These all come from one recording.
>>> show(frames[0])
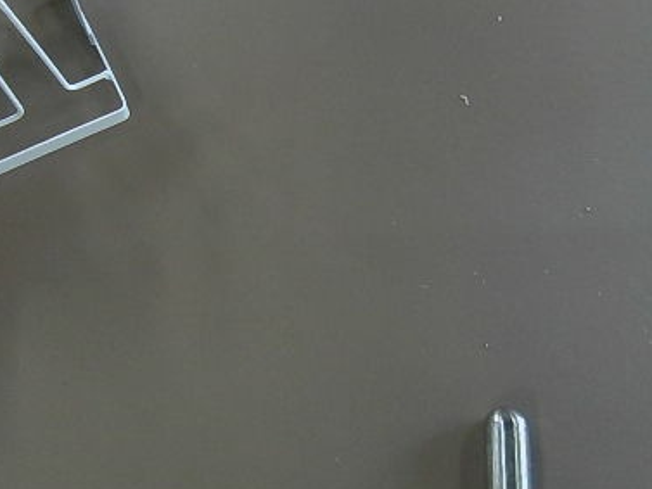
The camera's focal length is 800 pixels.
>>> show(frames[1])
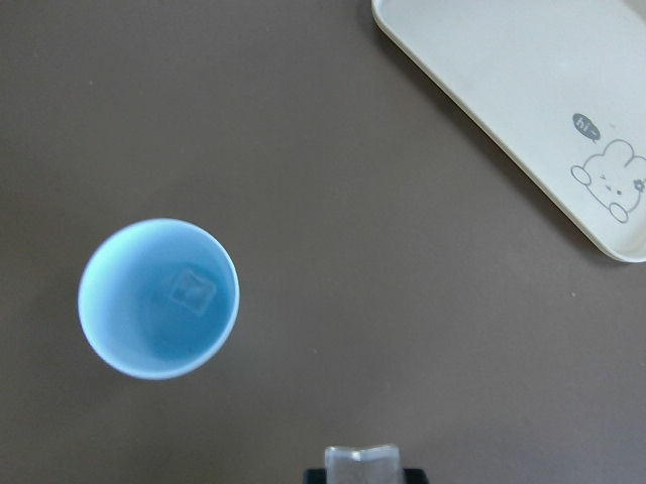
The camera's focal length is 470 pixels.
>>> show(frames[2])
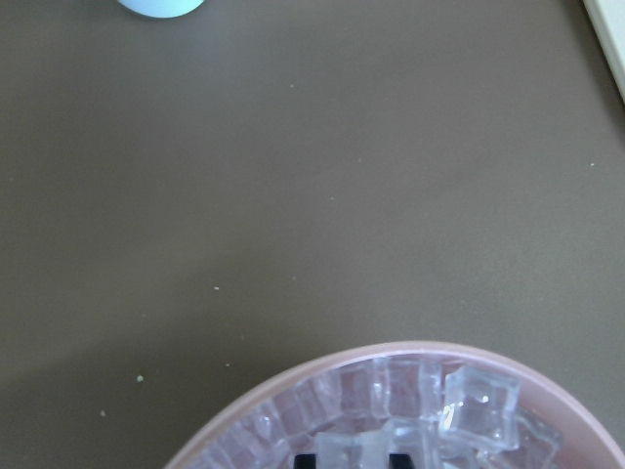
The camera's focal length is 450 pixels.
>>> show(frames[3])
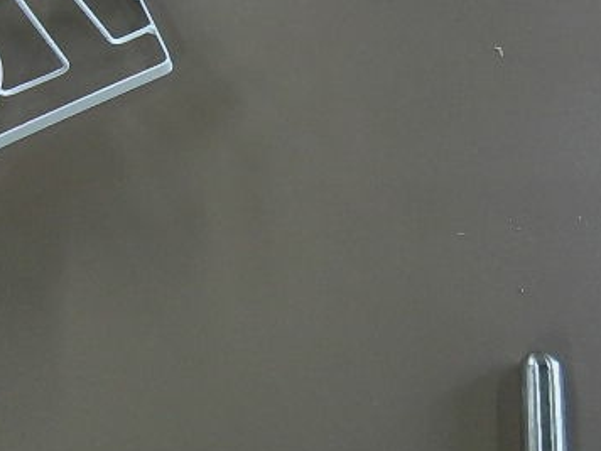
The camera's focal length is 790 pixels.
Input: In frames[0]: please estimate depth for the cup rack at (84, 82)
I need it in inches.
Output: About 19.1 inches from the camera.
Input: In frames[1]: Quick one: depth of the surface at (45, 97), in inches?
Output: 13.0 inches or so.
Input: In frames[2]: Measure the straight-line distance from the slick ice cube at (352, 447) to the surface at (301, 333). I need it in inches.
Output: Estimated: 3.0 inches.
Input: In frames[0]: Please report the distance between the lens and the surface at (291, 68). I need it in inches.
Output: Close to 19.9 inches.
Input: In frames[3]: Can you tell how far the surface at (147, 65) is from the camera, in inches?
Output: 19.5 inches.
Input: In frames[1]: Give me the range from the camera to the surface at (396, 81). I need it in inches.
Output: It's roughly 14.8 inches from the lens.
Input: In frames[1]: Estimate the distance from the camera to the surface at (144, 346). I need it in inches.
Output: It's roughly 11.3 inches from the lens.
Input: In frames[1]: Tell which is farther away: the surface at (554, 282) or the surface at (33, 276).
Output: It's the surface at (554, 282).
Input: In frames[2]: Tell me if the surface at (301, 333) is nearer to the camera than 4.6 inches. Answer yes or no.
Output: No
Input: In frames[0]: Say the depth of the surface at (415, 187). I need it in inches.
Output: Close to 19.4 inches.
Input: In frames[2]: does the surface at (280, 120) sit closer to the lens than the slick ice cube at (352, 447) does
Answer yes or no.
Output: No
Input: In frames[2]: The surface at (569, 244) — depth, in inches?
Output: The surface at (569, 244) sits about 11.4 inches away.
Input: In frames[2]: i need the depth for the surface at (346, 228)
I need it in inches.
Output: I'd estimate 10.0 inches.
